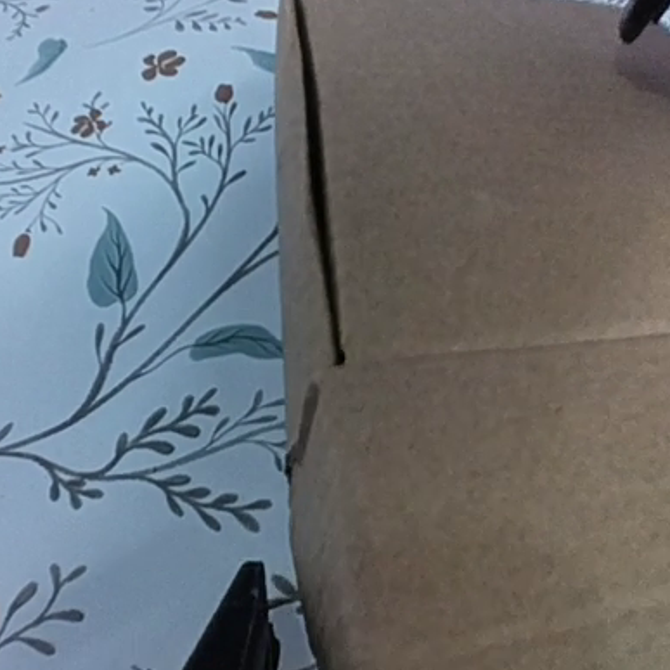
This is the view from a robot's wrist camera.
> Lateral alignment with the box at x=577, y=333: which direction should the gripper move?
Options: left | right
right
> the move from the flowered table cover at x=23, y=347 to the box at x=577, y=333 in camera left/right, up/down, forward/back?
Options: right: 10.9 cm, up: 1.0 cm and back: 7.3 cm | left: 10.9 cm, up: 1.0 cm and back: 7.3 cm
right: 10.9 cm, up: 1.0 cm and back: 7.3 cm
